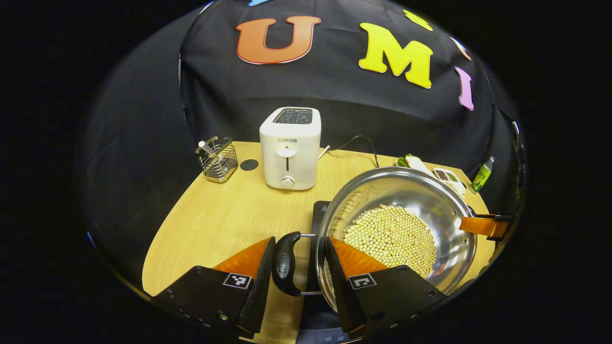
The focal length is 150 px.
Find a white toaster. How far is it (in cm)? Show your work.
Location: (289, 130)
Endpoints: (261, 148), (319, 148)
Span in pixels = 319 - 261 = 58 px
Physical span: about 11.1 cm
Distance from the camera = focal length * physical span / span in pixels = 150 * 11.1 / 58 = 28.7 cm
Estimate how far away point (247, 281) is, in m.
0.06
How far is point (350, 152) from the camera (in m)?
0.54
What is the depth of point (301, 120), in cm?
31.2
